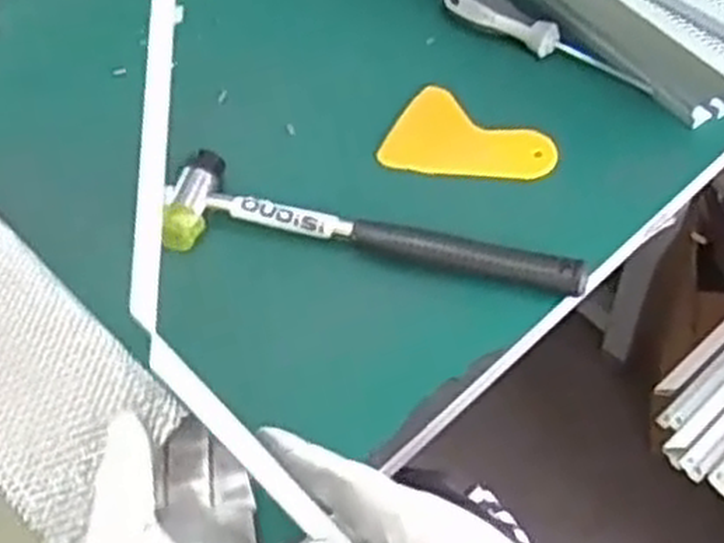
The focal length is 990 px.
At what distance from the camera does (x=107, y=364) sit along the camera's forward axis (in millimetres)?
477

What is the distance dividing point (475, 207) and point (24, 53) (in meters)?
0.32

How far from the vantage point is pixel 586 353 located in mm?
1336

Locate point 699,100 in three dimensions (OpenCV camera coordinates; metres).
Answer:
(0.210, -0.106, 0.599)

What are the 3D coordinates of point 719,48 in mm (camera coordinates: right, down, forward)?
(201, -125, 540)

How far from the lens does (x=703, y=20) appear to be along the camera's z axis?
552 mm

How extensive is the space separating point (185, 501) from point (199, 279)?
147 millimetres

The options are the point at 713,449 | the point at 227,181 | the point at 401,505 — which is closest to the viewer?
the point at 401,505

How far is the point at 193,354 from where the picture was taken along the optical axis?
0.56m

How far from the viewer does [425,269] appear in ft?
1.80

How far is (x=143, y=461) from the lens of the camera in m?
0.43

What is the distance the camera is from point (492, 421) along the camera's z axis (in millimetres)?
1357

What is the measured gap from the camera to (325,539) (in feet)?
1.42

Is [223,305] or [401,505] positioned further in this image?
[223,305]

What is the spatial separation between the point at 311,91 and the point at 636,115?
210 millimetres

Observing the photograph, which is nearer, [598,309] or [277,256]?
[277,256]

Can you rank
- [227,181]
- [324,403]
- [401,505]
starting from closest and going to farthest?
[401,505]
[324,403]
[227,181]

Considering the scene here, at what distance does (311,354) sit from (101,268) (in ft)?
0.40

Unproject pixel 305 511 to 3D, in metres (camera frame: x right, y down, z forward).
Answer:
(-0.024, 0.105, 0.442)

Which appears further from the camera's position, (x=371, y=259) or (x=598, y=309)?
(x=598, y=309)

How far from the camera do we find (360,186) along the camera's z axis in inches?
23.48

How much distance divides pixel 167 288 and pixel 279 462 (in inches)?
6.38

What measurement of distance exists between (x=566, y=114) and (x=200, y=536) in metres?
0.34
